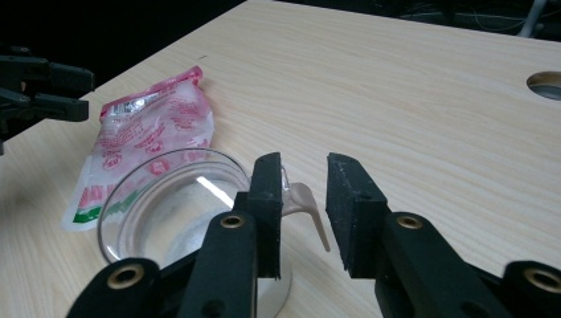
Q1. Work out how far the bag at (146, 139) is from the camera's viewpoint. Measure in m. Roughly is fine.
A1. 0.30

Q2. Estimate how far from the lens the surface at (453, 263) is. Measure in m. Roughly is fine.
A2. 0.06

Q3. Depth reading at the surface at (351, 127) (m)? Roughly is fine.
A3. 0.30

Q4. Find which of the surface at (24, 58) and the surface at (160, 96) lies farther from the camera.
A4. surface at (160, 96)

Q5. What's the range from the camera to the surface at (431, 272) (m)? Roughly is fine.
A5. 0.05

Q6. Give the depth of the surface at (61, 285) relative to the camera. Measure in m. Roughly is fine.
A6. 0.24

Q7. I want to know how far the surface at (556, 102) is from the camera. Measure in m. Roughly is fine.
A7. 0.27

